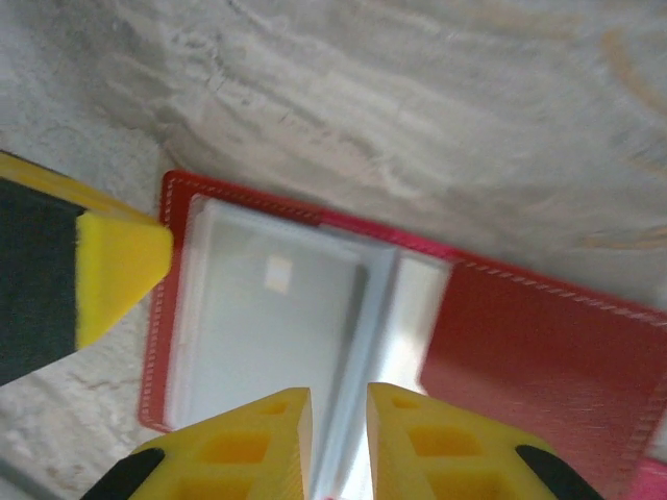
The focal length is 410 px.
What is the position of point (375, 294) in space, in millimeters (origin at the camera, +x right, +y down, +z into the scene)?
(12, 13, 120)

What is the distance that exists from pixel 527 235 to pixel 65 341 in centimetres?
12.2

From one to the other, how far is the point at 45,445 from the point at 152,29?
0.206 meters

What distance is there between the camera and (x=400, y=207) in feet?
0.396

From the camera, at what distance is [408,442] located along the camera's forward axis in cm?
6.6

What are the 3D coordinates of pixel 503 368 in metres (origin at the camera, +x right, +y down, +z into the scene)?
(0.047, 0.033, 0.112)

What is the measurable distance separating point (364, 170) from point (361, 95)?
0.022 meters

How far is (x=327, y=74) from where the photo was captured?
121mm

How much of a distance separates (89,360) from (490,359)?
0.170m

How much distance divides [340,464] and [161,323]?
83 mm

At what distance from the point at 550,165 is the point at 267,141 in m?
0.084

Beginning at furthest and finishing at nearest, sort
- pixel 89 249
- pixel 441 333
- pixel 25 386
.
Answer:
1. pixel 25 386
2. pixel 441 333
3. pixel 89 249

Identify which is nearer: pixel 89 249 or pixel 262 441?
pixel 262 441

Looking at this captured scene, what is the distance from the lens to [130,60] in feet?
0.475

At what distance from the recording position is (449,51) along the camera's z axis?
108 mm

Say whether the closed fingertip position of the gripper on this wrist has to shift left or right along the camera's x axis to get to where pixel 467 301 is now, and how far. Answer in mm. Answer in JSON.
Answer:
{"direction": "right", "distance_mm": 36}

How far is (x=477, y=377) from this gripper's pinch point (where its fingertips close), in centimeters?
4.5

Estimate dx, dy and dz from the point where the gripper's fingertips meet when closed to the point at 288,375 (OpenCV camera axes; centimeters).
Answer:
(-1.6, 0.6, 4.0)

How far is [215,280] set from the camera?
0.442 ft

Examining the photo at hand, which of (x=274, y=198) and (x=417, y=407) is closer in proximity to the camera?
(x=417, y=407)

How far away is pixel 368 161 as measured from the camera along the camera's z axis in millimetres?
121

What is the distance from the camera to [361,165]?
12.2cm

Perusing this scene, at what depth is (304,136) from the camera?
12.7 cm

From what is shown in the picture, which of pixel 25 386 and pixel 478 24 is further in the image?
pixel 25 386

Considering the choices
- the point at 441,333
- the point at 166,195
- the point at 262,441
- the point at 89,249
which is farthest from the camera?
the point at 166,195

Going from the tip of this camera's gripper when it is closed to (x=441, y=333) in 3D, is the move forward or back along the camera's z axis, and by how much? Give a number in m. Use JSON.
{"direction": "forward", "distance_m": 0.024}

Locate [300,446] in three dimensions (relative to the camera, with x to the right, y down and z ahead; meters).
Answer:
(-0.006, 0.036, 0.075)
